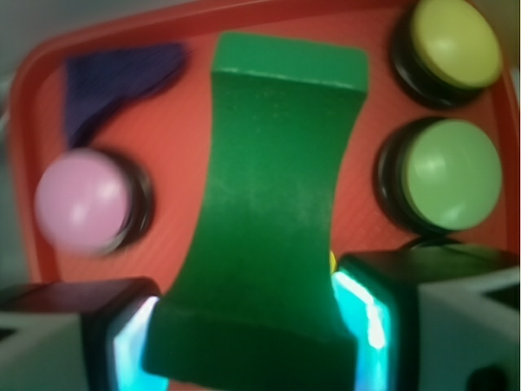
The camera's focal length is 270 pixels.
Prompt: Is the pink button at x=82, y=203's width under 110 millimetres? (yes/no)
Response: Yes

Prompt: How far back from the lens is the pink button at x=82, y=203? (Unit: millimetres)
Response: 183

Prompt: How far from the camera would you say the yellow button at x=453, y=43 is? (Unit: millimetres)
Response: 162

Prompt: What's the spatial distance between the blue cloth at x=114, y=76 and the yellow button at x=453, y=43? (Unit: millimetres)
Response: 243

